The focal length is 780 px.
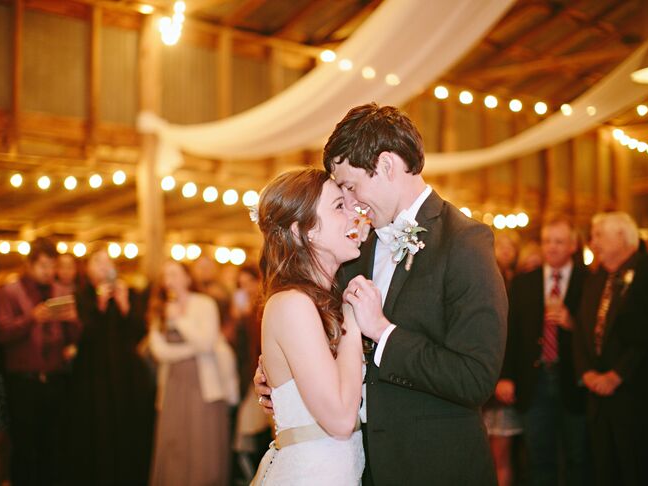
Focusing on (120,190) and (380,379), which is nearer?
(380,379)

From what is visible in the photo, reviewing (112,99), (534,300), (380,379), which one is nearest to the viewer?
(380,379)

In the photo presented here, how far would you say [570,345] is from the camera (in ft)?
14.8

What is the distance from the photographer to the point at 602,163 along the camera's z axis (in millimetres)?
12390

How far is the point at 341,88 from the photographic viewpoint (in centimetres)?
483

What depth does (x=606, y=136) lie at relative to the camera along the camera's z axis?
957cm

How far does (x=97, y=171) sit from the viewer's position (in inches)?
285

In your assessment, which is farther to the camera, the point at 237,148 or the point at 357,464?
the point at 237,148

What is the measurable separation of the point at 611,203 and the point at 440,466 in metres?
3.49

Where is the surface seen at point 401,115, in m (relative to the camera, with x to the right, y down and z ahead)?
(0.22, -0.37, 2.25)

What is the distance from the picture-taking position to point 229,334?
5797mm

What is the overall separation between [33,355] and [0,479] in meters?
0.78

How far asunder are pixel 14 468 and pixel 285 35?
547 cm

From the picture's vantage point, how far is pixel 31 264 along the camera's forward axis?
513 centimetres

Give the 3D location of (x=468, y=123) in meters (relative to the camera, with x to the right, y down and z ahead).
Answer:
(1.99, -1.64, 10.82)

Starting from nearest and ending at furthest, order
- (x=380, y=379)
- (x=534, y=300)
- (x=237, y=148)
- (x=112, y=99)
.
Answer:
(x=380, y=379) < (x=534, y=300) < (x=237, y=148) < (x=112, y=99)

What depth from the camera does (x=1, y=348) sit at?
457cm

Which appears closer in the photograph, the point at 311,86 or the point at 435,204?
the point at 435,204

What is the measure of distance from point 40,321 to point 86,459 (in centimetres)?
100

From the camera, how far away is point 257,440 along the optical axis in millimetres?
5742

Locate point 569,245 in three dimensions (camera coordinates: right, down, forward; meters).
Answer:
(1.41, 0.01, 4.54)

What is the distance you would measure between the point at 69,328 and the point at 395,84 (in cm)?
266

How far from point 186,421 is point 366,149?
3562mm
